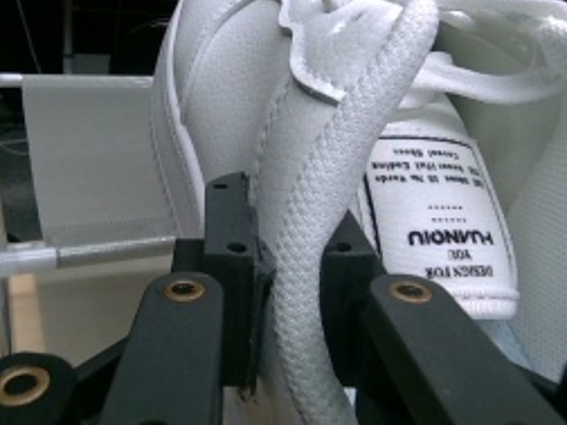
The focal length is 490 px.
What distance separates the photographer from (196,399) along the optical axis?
0.053 m

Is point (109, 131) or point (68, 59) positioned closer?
point (109, 131)

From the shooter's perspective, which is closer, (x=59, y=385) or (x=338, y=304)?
(x=59, y=385)

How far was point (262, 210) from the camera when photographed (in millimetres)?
91

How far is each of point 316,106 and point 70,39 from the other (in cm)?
198.5

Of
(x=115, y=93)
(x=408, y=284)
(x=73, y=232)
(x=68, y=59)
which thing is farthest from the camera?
(x=68, y=59)

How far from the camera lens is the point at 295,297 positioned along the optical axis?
0.083m

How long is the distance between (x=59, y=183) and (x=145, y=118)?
124 millimetres

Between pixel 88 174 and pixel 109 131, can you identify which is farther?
pixel 109 131

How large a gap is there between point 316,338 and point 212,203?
32 mm

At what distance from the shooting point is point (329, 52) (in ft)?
0.301

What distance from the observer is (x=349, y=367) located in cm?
8.4

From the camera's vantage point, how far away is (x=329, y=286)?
0.084 meters

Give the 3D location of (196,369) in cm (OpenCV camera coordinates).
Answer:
(-1.0, 1.8, 5.7)

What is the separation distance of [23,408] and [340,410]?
0.164ft

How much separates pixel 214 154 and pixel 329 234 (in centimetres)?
5.3

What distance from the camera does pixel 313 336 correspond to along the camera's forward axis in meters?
0.083

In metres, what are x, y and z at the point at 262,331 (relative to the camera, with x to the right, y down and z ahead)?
(-0.004, 0.021, 0.087)

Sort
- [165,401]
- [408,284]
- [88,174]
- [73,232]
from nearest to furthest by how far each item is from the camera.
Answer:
[165,401]
[408,284]
[73,232]
[88,174]

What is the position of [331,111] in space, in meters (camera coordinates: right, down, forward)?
(0.008, -0.018, 0.087)

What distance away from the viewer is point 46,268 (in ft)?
0.711

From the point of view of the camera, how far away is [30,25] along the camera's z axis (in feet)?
5.971

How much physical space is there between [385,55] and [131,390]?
68 millimetres
